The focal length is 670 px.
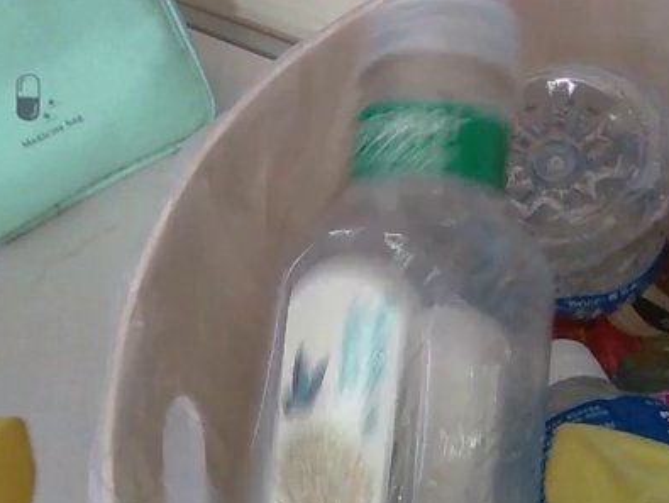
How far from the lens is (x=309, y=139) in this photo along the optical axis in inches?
8.55

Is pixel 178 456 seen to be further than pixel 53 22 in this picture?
No

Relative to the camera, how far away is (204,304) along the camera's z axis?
0.196 meters

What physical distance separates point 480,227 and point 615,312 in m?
0.135

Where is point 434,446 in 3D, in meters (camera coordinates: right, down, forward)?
(0.018, 0.036, 0.126)

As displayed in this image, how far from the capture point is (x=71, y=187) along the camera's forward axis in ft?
1.831

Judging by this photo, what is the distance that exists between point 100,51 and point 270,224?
325 millimetres

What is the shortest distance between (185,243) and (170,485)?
6.3 cm

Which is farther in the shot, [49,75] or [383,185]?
[49,75]

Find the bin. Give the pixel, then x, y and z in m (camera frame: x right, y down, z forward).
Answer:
[229,215], at (-0.032, -0.011, 0.200)

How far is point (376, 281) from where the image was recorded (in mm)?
131

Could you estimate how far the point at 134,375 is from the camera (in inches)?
6.24

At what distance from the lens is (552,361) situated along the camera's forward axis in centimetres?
24.9

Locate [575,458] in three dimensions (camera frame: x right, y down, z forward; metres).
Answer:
(0.032, 0.027, 0.092)

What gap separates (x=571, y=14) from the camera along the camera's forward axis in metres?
0.219

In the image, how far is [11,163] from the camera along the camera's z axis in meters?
0.510

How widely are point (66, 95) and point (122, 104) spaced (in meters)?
0.045

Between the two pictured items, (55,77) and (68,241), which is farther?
(68,241)
